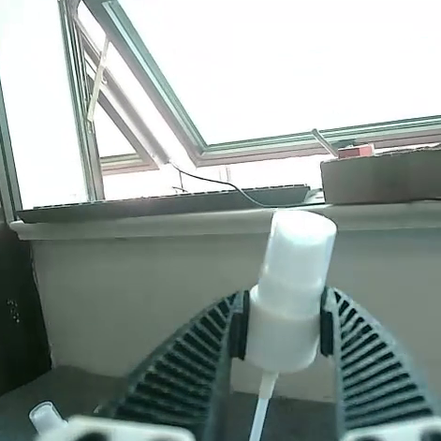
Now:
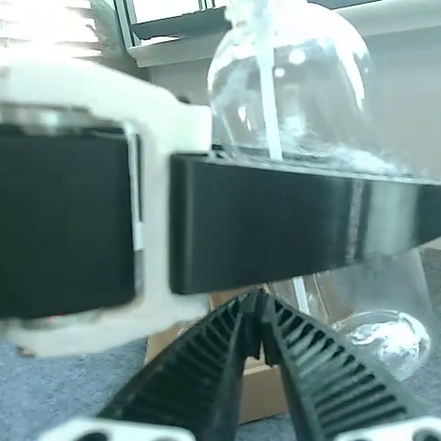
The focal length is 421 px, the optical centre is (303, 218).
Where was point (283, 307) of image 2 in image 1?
on the gripper
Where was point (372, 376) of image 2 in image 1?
on the gripper
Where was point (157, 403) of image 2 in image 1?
on the gripper
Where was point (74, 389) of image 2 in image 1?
out of view
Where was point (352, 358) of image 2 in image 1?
on the gripper
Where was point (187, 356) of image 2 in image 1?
on the gripper
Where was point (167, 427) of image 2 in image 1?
on the gripper
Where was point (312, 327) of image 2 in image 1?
on the gripper
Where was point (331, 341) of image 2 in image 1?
on the gripper
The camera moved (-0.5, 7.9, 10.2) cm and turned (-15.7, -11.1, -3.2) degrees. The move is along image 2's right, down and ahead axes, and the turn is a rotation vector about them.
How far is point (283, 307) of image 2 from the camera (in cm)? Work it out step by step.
Same point in image 1: it moves with the camera, so can't triangulate
Depth by eye: about 11.9 cm
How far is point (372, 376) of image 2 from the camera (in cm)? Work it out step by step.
Same point in image 1: it moves with the camera, so can't triangulate
Depth by eye: about 9.1 cm
